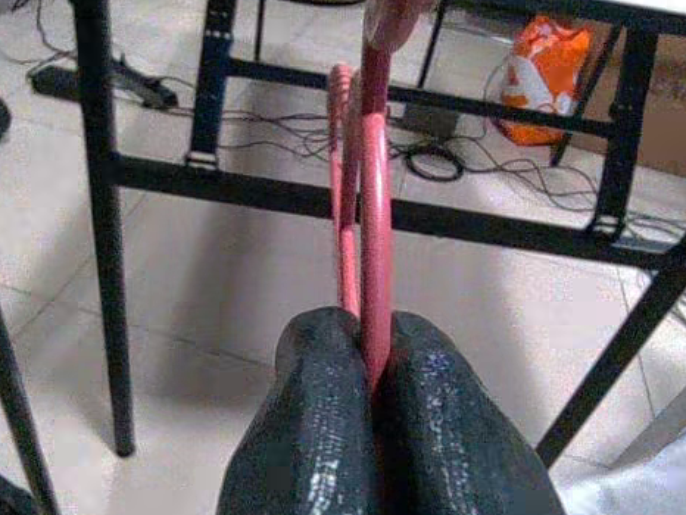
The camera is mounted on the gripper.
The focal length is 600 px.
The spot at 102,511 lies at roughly 71.5 cm from the camera.
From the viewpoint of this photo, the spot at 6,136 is 125.0 cm away.
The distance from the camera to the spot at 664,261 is 61.1 cm.
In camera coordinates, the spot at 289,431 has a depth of 6.1 cm.
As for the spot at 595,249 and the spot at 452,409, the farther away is the spot at 595,249.
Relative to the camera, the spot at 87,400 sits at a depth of 82.9 cm.
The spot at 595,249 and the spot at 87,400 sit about 68.9 cm from each other.
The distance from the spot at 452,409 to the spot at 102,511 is 78.0 cm.
